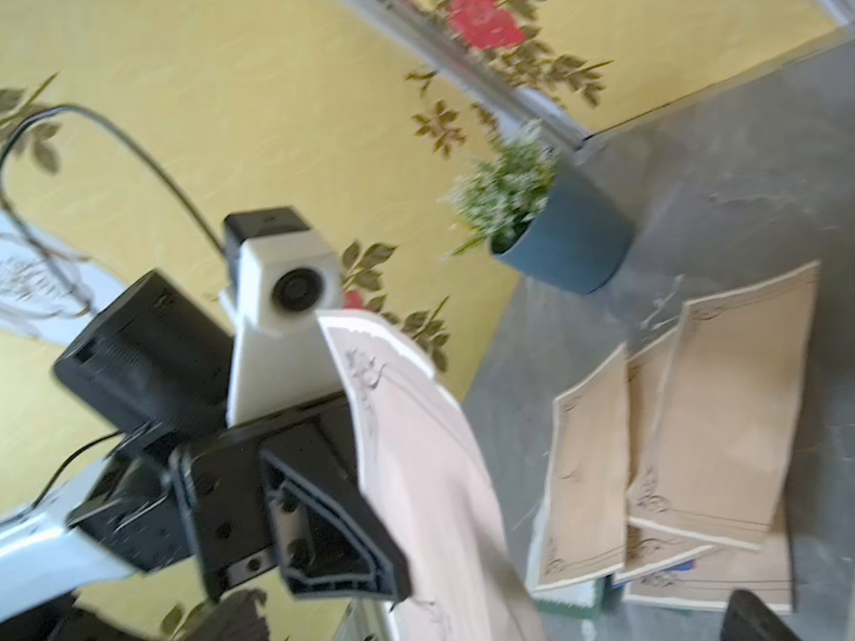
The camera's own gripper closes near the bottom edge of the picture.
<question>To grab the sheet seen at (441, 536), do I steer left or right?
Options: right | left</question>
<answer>left</answer>
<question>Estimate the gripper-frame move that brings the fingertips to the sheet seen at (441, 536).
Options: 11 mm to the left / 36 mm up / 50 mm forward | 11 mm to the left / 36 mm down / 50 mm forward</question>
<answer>11 mm to the left / 36 mm down / 50 mm forward</answer>
